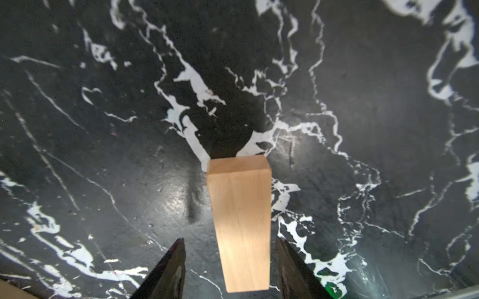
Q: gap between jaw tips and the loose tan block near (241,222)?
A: ~2.0 cm.
